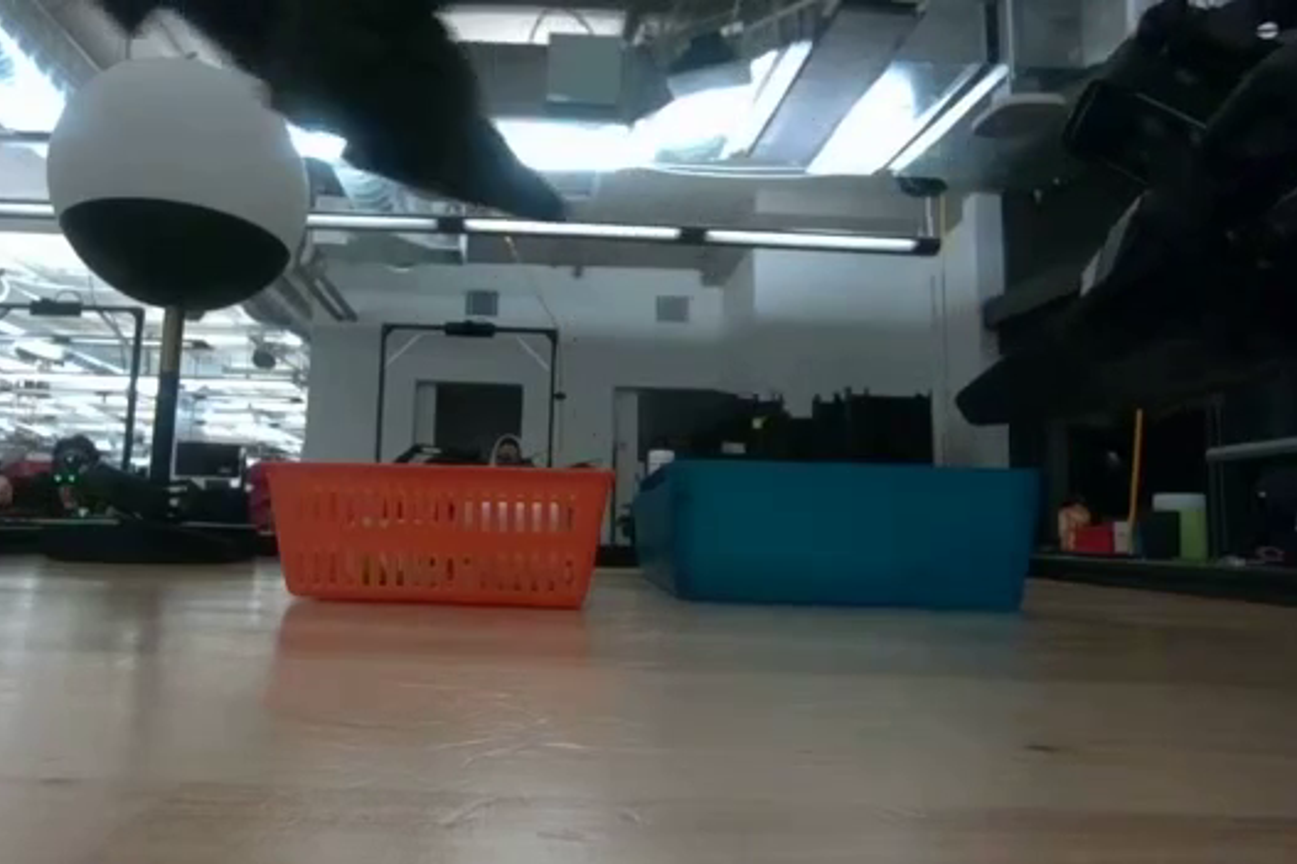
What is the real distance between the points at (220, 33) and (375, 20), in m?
0.12
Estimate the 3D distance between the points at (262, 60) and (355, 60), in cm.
3.0
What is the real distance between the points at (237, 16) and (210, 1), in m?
0.01
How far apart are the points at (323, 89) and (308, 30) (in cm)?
1.8
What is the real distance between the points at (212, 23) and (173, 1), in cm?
2.2
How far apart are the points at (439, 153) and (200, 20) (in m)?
0.12
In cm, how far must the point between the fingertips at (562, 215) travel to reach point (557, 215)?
0.5
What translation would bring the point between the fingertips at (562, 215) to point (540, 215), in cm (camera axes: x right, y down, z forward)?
-1.0, 0.1, -0.5
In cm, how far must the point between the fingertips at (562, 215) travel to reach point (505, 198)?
2.6
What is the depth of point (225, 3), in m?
0.32
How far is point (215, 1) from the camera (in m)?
0.32
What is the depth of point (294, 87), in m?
0.26
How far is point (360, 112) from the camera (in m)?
0.32
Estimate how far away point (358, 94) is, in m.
0.30
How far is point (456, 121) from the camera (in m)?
0.33
